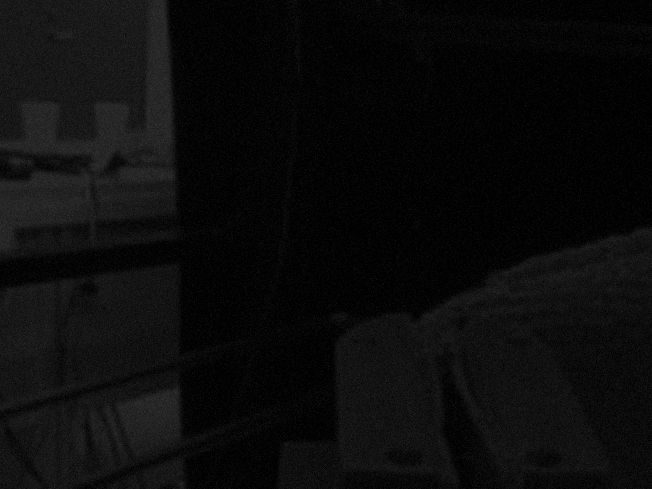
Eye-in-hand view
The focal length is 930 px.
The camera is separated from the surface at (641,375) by 0.14 m.
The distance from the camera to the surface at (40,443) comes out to 1.60 m.
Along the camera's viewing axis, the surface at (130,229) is 1.63 m out.
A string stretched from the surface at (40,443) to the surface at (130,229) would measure 0.41 m.
